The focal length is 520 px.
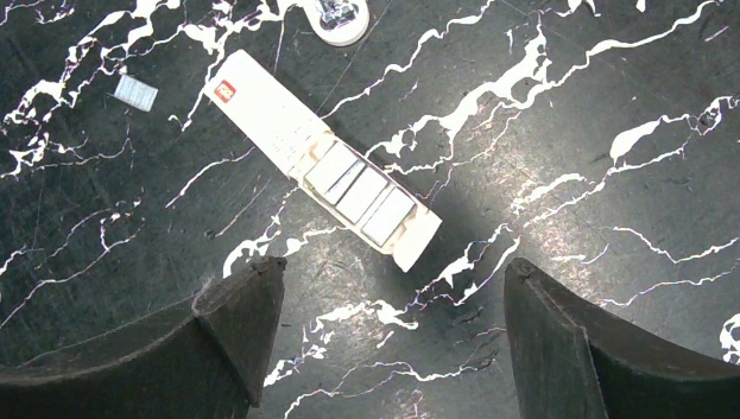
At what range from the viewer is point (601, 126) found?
0.750ft

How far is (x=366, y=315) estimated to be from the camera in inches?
9.85

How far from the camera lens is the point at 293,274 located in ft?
0.84

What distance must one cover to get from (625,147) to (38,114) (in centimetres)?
29.1

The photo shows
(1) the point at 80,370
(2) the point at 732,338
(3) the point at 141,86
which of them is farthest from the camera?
(3) the point at 141,86

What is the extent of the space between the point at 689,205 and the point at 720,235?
0.064 feet

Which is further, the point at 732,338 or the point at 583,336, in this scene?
the point at 732,338

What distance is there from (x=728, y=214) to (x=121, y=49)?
0.993 feet

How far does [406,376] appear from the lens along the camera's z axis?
9.75 inches

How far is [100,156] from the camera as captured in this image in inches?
10.70

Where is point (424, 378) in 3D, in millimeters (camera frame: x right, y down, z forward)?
(27, 81, 246)

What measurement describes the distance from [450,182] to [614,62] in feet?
0.31

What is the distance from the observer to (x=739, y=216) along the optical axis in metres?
0.22

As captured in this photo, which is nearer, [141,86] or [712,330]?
[712,330]

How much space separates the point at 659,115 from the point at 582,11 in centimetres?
6.0

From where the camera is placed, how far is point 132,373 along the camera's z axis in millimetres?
74

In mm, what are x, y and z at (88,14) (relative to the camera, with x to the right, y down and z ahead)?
(-141, -98, 271)

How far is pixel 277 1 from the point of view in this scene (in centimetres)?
25.4

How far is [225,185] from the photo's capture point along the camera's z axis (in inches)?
10.27

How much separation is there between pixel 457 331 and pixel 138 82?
20.0 cm

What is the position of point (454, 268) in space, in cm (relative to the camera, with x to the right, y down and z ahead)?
(4.0, 2.8, 24.2)

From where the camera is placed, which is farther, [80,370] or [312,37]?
[312,37]

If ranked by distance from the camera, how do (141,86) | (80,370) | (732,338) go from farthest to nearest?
(141,86), (732,338), (80,370)
